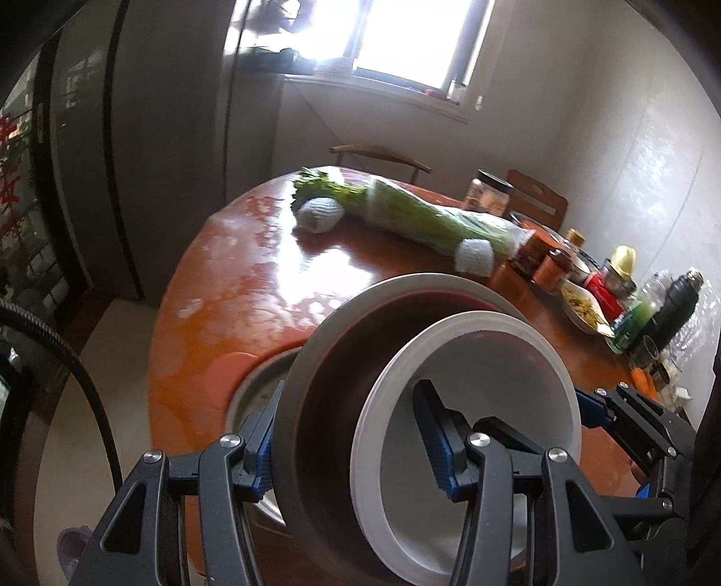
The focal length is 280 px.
Measured in 3D, the distance from the spot at (560, 131) to the spot at (406, 361) is 1.771 meters.
Measured in 3D, the distance from the spot at (356, 309) to the spot at (358, 133) is 1.359 meters.
Measured in 3D, the distance from the spot at (401, 315) to the spot at (349, 125) is 1.351 meters.
For the spot at (415, 219) versus the spot at (358, 133), the deeper object is the spot at (358, 133).
The spot at (406, 361) lies at roughly 0.086 meters from the camera.
The estimated depth of the spot at (349, 125) from the camera is 1.109 meters.
Of the two, the spot at (401, 315) and the spot at (560, 131), the one nearest the camera is the spot at (401, 315).
